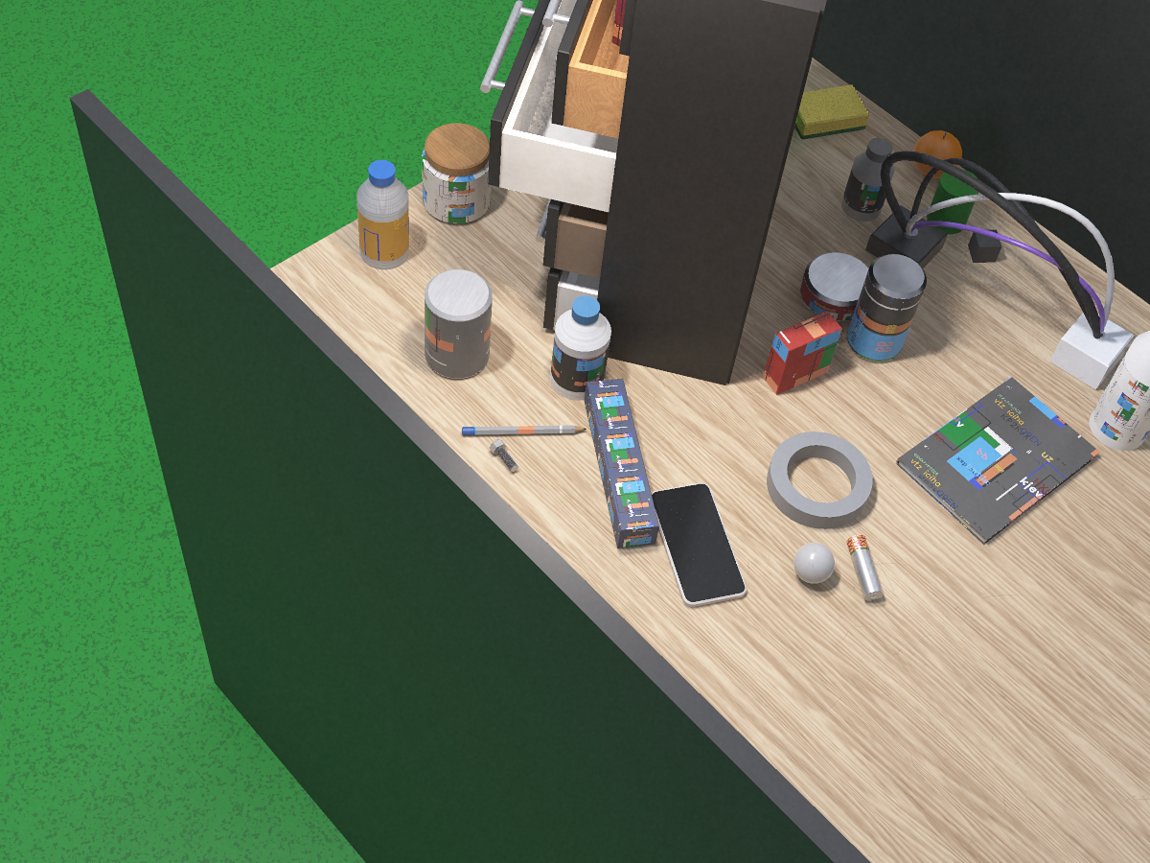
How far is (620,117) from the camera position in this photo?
5.027ft

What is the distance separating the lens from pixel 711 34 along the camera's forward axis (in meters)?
1.408

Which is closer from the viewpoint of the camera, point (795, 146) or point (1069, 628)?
point (1069, 628)

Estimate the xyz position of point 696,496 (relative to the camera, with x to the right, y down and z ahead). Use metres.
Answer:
(0.131, 0.070, 1.694)

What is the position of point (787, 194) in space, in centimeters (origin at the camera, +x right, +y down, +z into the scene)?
(26.9, -30.1, 198.4)

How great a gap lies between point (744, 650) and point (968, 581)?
26.4 cm

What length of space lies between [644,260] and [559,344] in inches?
5.29

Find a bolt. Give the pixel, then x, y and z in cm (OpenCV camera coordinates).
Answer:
(503, 454), at (-7.8, 2.5, 170.3)

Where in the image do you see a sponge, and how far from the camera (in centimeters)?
(831, 112), 203.7 centimeters

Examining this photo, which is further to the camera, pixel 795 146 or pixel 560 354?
pixel 795 146

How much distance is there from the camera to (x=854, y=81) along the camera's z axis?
7.875ft

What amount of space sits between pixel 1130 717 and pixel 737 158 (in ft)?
2.267

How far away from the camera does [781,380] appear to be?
1.770 meters

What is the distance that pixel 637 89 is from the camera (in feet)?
4.855

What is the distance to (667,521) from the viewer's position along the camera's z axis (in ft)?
5.486

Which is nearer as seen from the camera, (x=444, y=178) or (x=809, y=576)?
(x=809, y=576)

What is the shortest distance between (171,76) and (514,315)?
1.730 m

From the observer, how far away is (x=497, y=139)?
159.3 centimetres

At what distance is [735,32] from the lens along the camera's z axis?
140.0cm
